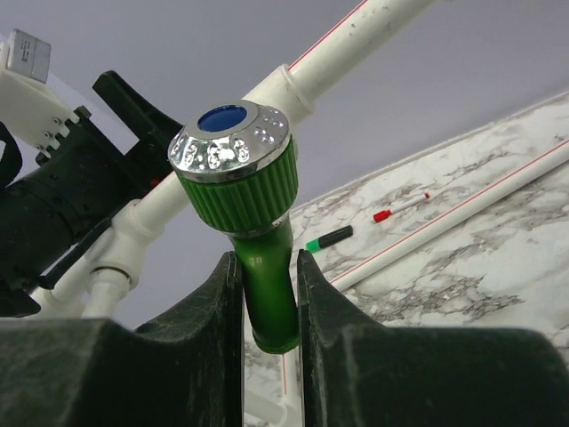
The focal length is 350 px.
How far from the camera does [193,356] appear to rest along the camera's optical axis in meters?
0.064

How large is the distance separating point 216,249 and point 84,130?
24.89 inches

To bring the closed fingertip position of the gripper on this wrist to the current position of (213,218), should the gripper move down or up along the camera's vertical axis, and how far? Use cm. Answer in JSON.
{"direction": "up", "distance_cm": 1.9}

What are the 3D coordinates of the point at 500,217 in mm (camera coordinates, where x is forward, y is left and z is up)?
(489, -301, -2)

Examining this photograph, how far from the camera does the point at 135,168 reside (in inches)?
10.29

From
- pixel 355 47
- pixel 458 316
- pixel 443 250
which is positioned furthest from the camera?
pixel 443 250

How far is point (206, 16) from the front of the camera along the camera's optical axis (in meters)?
0.568

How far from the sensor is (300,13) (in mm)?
534

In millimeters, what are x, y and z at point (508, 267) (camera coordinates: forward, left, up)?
(441, -283, -65)

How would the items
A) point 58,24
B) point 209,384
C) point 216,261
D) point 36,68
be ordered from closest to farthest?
point 209,384 → point 36,68 → point 58,24 → point 216,261

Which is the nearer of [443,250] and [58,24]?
[443,250]

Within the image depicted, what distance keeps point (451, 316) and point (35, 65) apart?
0.504 metres

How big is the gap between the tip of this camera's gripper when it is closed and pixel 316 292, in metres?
0.054

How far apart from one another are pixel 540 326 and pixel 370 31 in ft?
1.247

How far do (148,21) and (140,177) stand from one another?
47.1 cm

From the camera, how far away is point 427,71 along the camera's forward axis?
57.6 centimetres

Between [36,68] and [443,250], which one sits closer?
[36,68]

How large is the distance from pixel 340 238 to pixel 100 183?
50.3cm

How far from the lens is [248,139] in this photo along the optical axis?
0.331ft

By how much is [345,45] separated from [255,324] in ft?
0.478

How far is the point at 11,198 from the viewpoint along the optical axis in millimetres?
209

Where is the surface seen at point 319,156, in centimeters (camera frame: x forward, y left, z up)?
(75.8, -7.0, 13.0)

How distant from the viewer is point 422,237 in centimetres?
54.0

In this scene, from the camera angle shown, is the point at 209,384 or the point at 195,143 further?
the point at 195,143

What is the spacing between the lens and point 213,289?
100 mm

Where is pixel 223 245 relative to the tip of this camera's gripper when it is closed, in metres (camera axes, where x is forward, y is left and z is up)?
(0.737, 0.156, -0.054)

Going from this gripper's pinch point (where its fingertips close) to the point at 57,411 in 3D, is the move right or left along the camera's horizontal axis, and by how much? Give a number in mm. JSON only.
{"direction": "left", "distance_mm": 16}
